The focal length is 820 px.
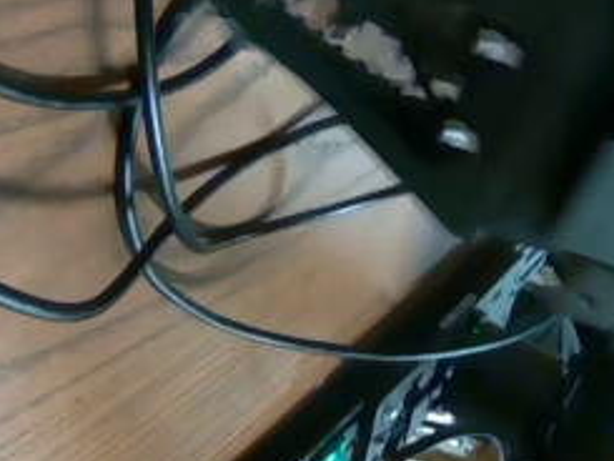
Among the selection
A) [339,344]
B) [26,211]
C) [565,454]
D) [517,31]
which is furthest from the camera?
[565,454]

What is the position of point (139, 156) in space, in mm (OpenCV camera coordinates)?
(-49, -22, 234)

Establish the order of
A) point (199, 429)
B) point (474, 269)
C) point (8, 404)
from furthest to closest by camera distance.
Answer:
1. point (474, 269)
2. point (199, 429)
3. point (8, 404)

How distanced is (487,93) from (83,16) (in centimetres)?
10.1

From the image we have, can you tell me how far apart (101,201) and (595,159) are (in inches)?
5.35

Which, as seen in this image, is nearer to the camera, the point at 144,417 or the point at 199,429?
the point at 144,417

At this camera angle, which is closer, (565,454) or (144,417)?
(144,417)

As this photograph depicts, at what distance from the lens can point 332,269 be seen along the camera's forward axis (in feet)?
1.254

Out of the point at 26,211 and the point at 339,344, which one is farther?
the point at 339,344

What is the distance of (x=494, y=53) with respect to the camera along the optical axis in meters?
0.151

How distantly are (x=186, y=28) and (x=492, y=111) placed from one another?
10.7cm

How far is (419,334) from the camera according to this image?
1.575 ft

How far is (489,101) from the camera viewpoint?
0.506 ft

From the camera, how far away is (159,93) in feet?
0.720

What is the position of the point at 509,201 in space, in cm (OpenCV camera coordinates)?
(3.9, -0.6, 16.0)

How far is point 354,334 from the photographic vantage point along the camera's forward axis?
17.39 inches

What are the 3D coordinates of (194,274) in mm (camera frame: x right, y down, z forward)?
(-40, 15, 285)

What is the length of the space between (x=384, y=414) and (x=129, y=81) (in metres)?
0.285

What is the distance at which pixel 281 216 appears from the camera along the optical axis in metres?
0.322

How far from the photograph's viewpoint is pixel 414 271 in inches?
19.14

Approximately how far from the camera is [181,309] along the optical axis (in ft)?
0.943

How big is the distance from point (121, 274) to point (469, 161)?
12.2cm

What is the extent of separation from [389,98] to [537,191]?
35 mm
